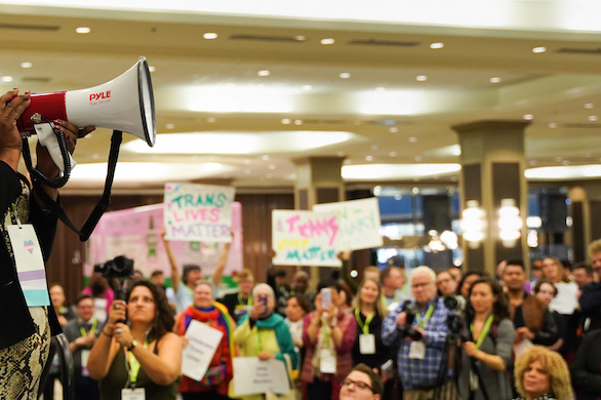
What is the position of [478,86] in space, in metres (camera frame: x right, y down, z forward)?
(2.63, -1.68, 14.63)

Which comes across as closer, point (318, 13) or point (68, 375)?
point (68, 375)

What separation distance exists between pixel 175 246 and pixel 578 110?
7.86 metres

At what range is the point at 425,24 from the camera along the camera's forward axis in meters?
9.35

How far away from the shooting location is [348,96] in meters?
14.9

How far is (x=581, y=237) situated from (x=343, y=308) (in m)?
21.1

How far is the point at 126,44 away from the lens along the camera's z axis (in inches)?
371

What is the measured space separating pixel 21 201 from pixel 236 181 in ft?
79.9

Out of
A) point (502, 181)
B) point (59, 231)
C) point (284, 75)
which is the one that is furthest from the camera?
point (59, 231)

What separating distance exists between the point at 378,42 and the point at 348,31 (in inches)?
27.9

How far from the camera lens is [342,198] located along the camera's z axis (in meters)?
19.9

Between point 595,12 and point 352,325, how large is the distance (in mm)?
4727

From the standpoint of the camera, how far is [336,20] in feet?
29.3

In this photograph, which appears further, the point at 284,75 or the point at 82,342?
the point at 284,75

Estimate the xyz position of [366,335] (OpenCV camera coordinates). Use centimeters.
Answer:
(50, 104, 746)

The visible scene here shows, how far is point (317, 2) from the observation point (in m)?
9.06

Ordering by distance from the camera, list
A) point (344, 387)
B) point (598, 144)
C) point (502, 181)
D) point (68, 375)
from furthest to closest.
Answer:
point (598, 144), point (502, 181), point (344, 387), point (68, 375)

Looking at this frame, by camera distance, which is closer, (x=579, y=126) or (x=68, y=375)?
(x=68, y=375)

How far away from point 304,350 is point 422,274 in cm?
112

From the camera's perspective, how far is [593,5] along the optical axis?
10185 mm

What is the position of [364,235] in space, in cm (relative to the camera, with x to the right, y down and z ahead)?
(68, 38, 1036)

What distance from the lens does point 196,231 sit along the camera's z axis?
979cm

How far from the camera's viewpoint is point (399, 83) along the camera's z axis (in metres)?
13.8
